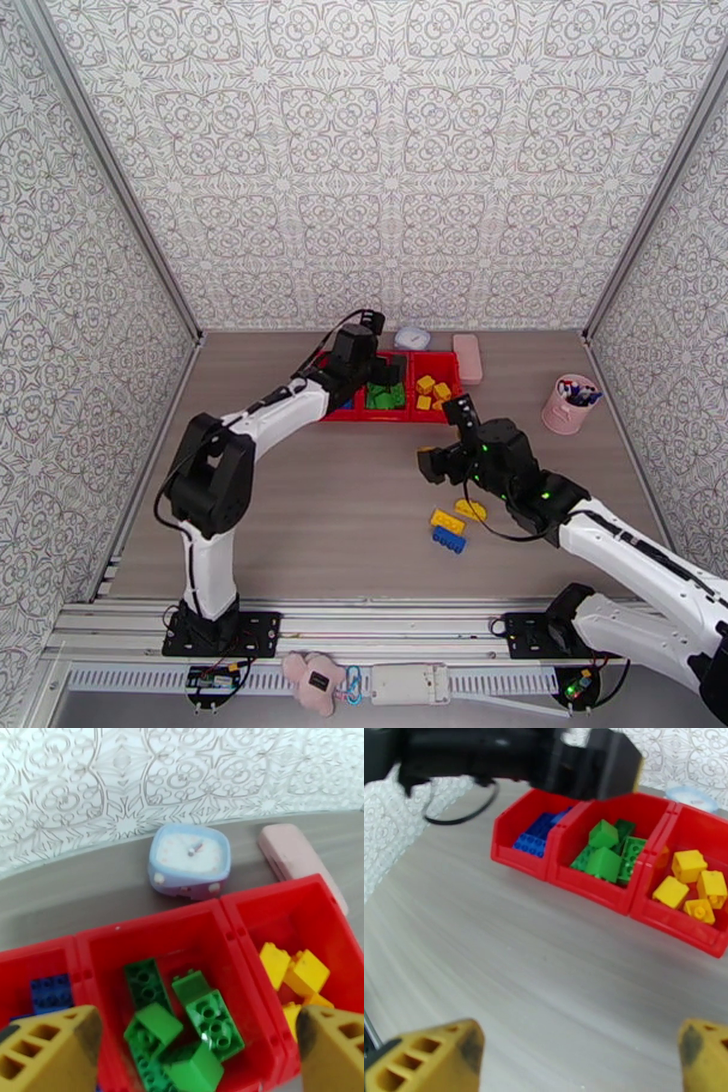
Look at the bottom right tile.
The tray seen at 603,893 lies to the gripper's right.
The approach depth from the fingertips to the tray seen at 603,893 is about 22 cm.
